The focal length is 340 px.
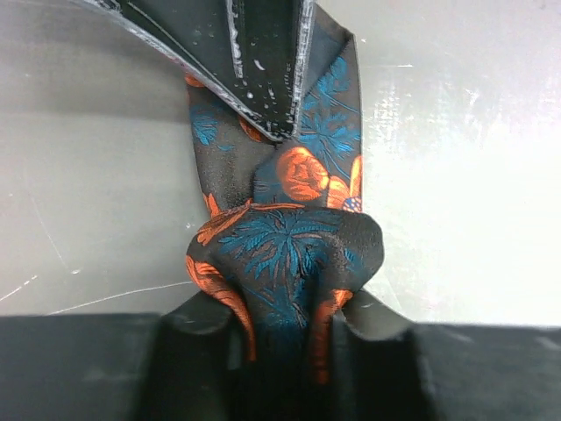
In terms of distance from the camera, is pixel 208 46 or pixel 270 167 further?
pixel 270 167

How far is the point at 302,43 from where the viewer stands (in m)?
0.115

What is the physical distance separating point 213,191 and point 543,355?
0.421 feet

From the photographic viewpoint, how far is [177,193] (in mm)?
154

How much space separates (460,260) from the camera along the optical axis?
0.166 meters

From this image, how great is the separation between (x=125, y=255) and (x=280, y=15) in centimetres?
11.7

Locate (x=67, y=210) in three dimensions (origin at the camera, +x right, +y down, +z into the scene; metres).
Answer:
(-0.096, 0.000, 0.150)

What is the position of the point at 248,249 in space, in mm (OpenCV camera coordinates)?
(-11, 11, 99)

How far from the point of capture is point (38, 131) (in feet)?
0.485

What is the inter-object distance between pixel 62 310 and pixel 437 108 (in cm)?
19.7

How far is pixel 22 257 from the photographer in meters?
0.149

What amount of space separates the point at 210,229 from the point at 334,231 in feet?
0.127

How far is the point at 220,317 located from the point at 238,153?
8.7 centimetres

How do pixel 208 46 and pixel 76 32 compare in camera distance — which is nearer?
pixel 208 46

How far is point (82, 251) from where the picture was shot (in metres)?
0.151

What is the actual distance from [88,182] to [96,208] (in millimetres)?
12

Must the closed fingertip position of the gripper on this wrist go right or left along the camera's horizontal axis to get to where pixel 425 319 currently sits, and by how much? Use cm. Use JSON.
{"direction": "right", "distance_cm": 6.7}

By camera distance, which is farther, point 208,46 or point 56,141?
point 56,141

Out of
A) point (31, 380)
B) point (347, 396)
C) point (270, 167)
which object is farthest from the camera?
point (270, 167)

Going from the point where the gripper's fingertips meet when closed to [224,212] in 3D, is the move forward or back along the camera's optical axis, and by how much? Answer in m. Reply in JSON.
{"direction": "back", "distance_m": 0.031}

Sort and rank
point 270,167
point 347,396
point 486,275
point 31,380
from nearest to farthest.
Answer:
point 31,380 < point 347,396 < point 270,167 < point 486,275

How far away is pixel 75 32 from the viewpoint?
0.148m

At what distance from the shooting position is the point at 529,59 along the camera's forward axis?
0.167 meters

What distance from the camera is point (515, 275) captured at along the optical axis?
0.169 metres

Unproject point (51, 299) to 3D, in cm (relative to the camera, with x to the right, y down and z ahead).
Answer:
(-10.4, 3.9, 15.0)

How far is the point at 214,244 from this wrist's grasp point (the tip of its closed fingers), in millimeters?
53

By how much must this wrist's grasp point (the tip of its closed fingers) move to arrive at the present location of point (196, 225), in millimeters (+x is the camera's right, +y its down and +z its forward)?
(-41, -12, 6)
